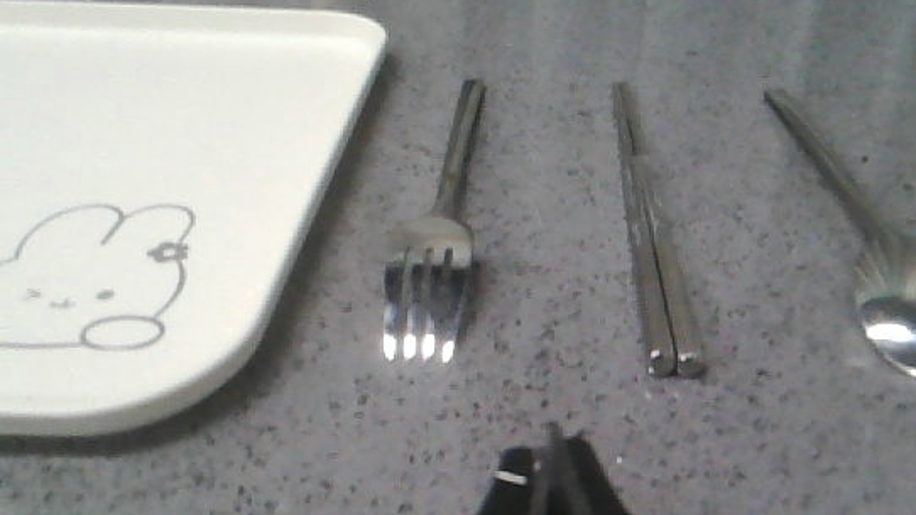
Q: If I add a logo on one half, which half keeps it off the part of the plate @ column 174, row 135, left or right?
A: right
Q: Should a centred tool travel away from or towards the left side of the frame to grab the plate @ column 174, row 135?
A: towards
